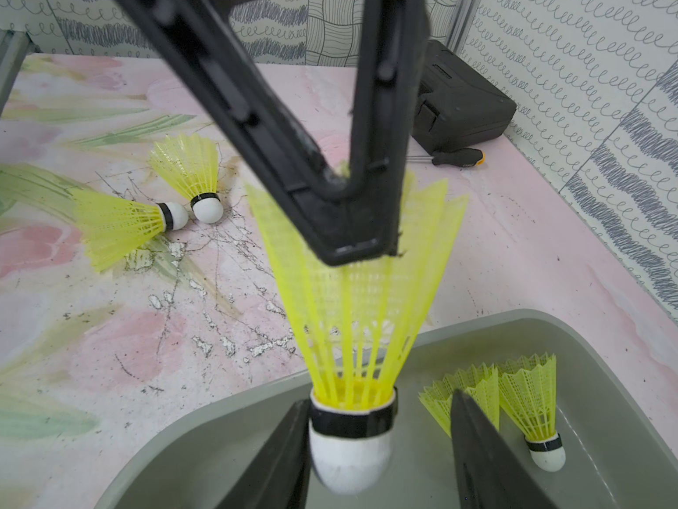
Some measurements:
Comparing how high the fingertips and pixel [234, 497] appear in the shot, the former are higher.
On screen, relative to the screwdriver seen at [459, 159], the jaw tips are lower.
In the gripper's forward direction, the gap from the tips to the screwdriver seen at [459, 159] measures 40.1 centimeters.
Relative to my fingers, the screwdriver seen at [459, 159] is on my right.
